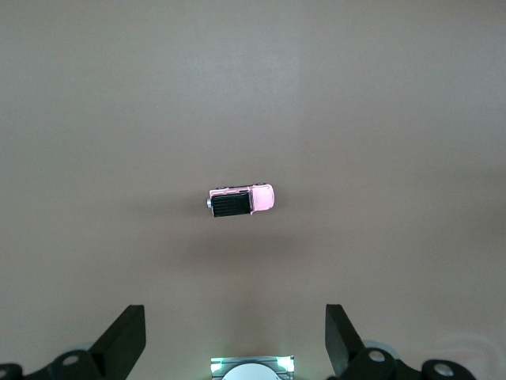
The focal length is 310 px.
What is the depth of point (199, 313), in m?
0.680
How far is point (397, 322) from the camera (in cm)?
71.5
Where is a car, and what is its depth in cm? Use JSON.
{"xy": [229, 201], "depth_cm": 58.1}
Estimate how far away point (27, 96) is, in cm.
56.2
